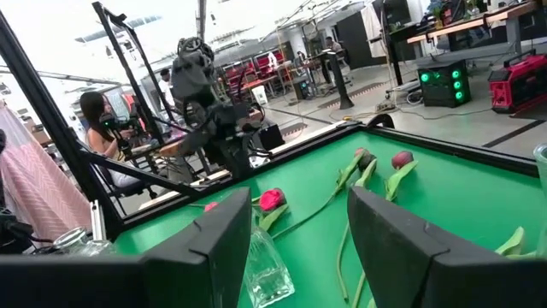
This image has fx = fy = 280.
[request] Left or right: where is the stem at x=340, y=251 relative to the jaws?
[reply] right
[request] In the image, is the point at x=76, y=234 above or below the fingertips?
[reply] below
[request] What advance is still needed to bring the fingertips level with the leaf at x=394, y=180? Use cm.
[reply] approximately 31.6 centimeters
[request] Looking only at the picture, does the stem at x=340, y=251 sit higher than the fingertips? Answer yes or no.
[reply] no
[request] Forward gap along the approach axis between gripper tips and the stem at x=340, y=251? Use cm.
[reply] approximately 20.4 centimeters
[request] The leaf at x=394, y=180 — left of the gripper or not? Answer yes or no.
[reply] no
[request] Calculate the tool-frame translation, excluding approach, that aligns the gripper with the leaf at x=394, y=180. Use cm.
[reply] 19.0 centimeters to the right; 14.8 centimeters down
